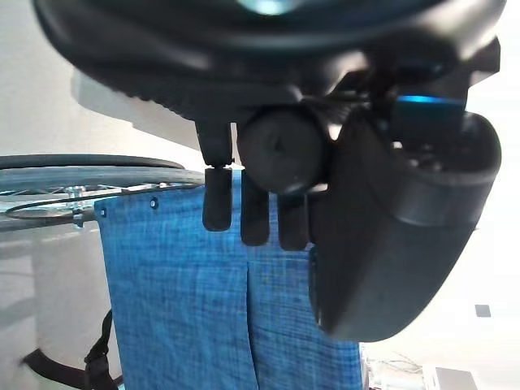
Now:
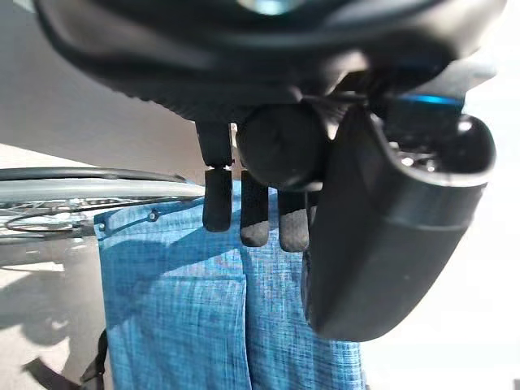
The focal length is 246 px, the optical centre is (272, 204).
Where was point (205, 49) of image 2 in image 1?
on the gripper
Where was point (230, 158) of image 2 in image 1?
on the gripper
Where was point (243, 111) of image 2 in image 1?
on the gripper
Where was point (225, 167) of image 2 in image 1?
on the gripper
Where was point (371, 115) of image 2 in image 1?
on the gripper
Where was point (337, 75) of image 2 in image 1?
on the gripper
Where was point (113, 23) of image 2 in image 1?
on the gripper
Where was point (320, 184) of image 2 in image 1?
on the gripper
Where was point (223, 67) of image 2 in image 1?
on the gripper
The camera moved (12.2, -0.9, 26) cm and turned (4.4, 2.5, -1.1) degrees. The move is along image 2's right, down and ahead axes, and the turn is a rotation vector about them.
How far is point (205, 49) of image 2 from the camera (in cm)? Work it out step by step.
In image 1: it moves with the camera, so can't triangulate
Estimated depth ~ 4.6 cm
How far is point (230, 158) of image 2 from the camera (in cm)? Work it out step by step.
In image 1: it moves with the camera, so can't triangulate
Estimated depth ~ 13.3 cm
